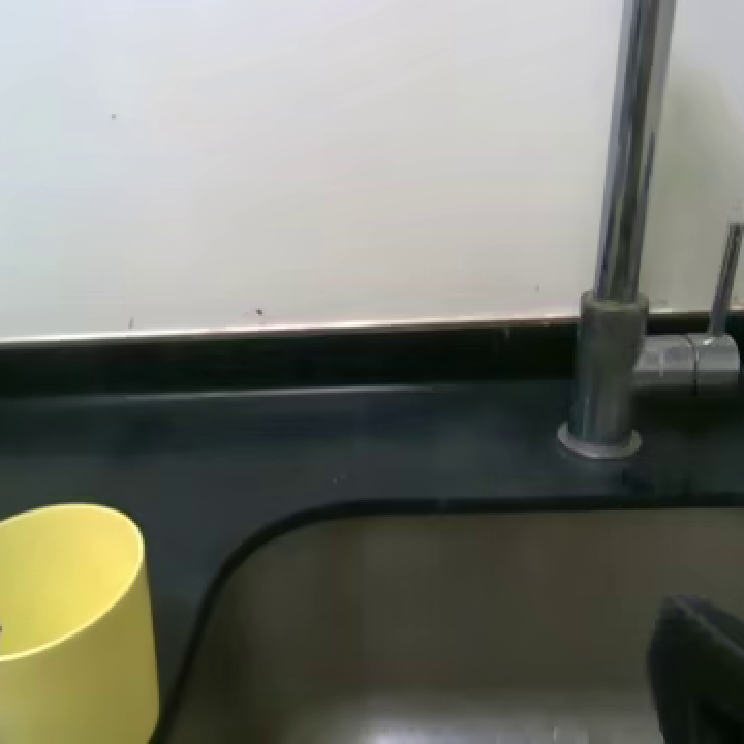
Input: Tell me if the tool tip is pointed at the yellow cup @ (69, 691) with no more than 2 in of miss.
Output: no
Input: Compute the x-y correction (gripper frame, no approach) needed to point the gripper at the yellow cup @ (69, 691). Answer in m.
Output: left by 0.079 m / down by 0.107 m
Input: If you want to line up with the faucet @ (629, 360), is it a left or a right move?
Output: right
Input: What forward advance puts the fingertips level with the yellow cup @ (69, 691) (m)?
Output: about 0.066 m
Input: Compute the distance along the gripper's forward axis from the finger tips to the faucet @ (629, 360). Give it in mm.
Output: about 288 mm
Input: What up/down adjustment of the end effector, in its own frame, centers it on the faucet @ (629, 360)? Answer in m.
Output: down by 0.103 m
